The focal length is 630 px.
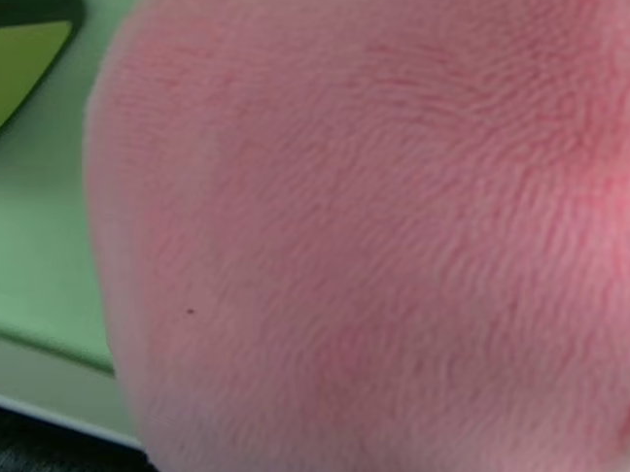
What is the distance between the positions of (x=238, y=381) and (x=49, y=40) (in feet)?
0.32

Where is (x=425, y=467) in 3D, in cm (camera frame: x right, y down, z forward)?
(1.1, 2.2, 5.9)

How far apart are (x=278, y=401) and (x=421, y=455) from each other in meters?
0.02

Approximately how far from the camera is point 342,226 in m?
0.06

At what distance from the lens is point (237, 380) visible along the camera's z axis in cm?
6.6

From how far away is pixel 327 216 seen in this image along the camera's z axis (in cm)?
6.1

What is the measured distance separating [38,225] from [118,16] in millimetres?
57

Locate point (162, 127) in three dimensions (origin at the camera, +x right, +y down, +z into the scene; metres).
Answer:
(-0.015, -0.011, 0.069)

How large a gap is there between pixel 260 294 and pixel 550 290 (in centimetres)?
2.8

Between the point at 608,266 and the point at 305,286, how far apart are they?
0.094 feet

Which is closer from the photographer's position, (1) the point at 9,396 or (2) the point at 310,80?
(2) the point at 310,80

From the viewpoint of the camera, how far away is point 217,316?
0.07 metres

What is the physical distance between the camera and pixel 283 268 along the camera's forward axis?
0.06 meters

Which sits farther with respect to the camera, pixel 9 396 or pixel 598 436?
pixel 9 396

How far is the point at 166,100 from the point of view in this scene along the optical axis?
69 millimetres

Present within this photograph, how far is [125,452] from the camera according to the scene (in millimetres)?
151

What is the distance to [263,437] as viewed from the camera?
0.07 meters

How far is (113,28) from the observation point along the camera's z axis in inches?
5.73

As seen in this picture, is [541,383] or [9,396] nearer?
[541,383]

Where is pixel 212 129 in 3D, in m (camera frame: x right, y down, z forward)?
(-0.010, -0.011, 0.067)
